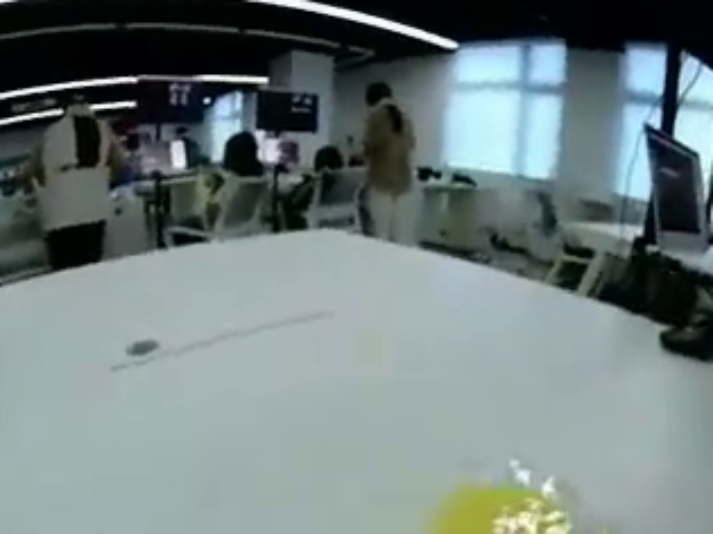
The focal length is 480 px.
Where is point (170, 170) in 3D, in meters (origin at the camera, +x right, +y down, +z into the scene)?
(-1.322, -0.741, 3.249)

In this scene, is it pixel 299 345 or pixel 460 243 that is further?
pixel 460 243

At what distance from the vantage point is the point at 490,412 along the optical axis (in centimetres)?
39.2

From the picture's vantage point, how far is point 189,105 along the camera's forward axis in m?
3.208

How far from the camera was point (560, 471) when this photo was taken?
0.308 metres

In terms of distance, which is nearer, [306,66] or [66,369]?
[66,369]

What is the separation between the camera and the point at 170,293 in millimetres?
720

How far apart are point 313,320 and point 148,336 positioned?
0.688 feet

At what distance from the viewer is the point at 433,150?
5707mm

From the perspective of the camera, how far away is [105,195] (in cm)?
243.4

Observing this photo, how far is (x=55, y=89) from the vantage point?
16.962 feet

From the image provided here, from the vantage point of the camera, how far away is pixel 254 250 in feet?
3.367

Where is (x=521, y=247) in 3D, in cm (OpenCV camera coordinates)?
(161.7, -23.2, 457.8)

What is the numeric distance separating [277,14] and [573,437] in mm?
5711

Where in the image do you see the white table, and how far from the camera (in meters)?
(93, 442), 0.325 meters

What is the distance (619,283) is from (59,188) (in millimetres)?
2867

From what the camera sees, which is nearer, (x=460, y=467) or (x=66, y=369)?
(x=460, y=467)

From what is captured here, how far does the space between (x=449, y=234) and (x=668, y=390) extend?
15.028 feet
